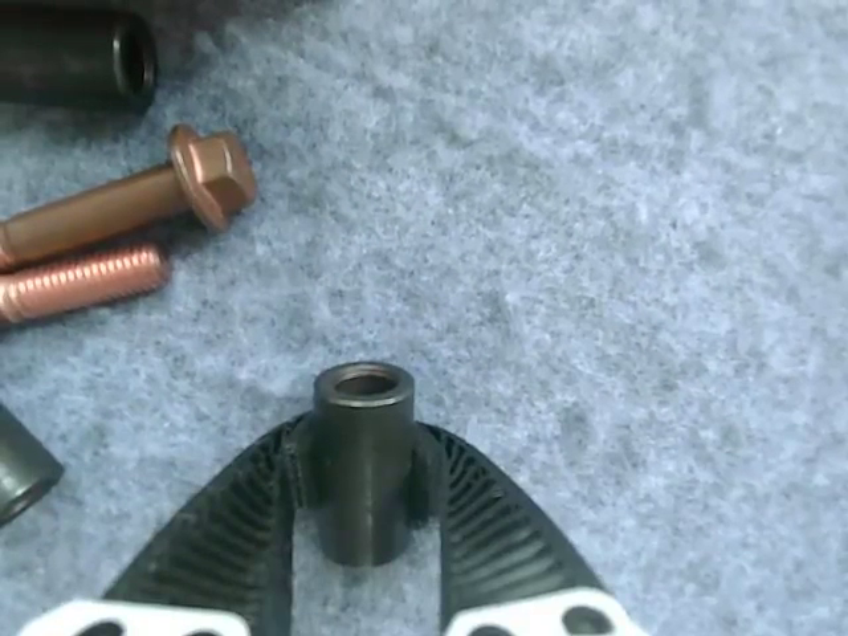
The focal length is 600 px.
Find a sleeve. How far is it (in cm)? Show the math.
Position in the image: (361, 452)
Endpoints: (359, 362), (359, 567)
Apparent span = 567 - 362 = 205 px
Actual span ≈ 3.7 cm
Depth = focal length * actual span / apparent span = 600 * 3.7 / 205 = 10.8 cm
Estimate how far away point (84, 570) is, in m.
0.130
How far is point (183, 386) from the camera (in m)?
0.133
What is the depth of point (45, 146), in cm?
13.3
